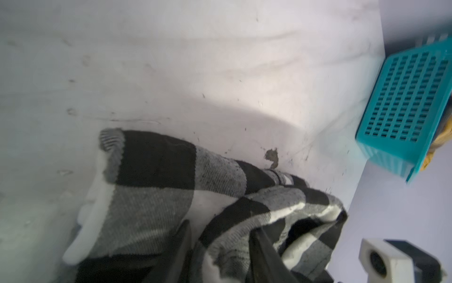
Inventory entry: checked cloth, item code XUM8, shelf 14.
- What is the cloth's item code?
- The cloth's item code is XUM8.
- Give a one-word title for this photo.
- Fabric
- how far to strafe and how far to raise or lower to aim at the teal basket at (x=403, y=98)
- 0.362 m to the right and 0.016 m up in the tool frame.
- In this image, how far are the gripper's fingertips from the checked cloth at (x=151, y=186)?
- I estimate 0.050 m.
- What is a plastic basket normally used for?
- It is normally used for holding, storing or carrying small items.
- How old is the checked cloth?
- I can't tell the cloth's age from the photo.
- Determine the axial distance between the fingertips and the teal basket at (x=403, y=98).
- The teal basket at (x=403, y=98) is 0.249 m ahead.
